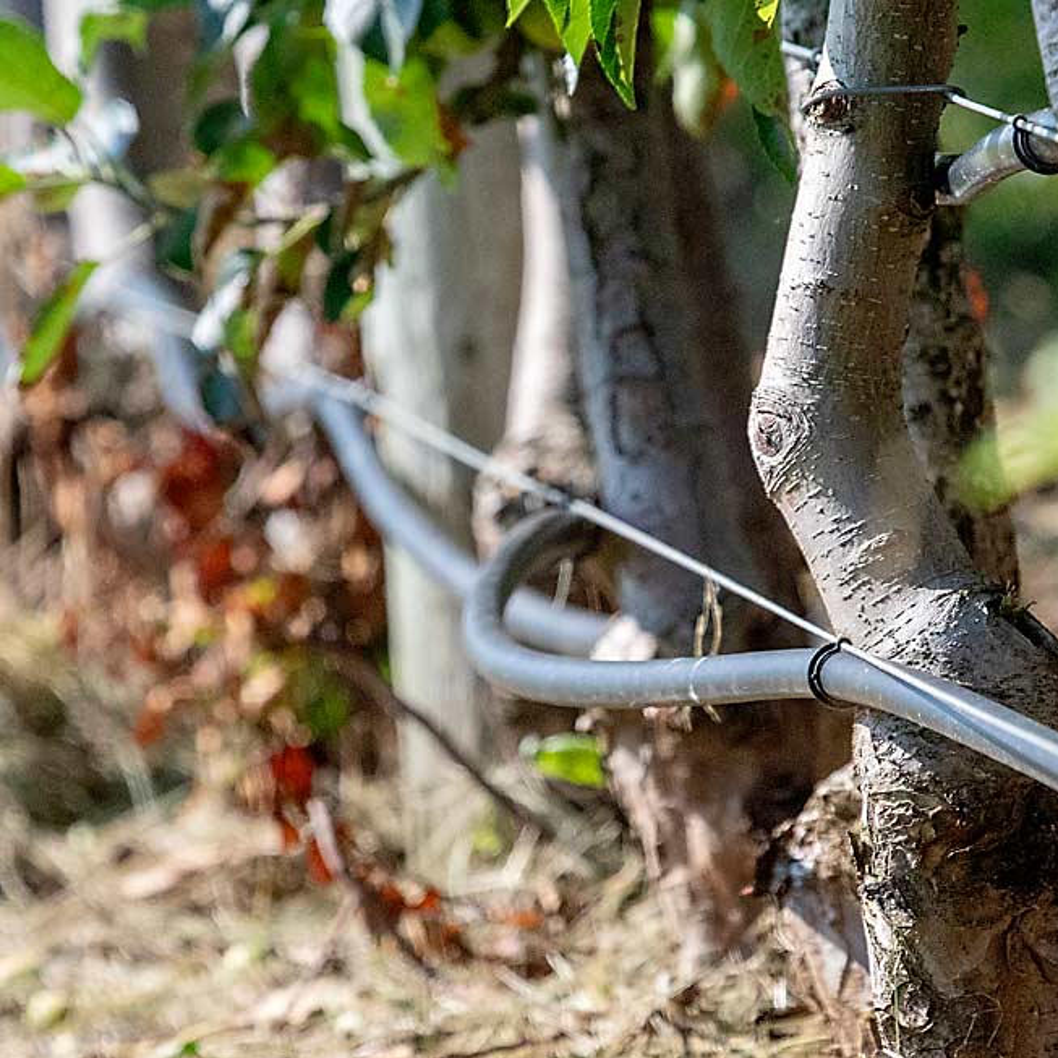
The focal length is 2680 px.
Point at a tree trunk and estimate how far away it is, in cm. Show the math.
Pixel: (684, 503)
Edges: (639, 55), (729, 943)
Span in pixels = √((729 − 639)² + (943 − 55)²) = 893 px
True span ≈ 52.7 cm
Depth = focal length × true span ÷ span in pixels = 2680 × 52.7 ÷ 893 = 158.2 cm
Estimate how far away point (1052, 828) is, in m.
1.223
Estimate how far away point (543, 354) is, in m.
1.869
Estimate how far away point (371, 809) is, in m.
2.080
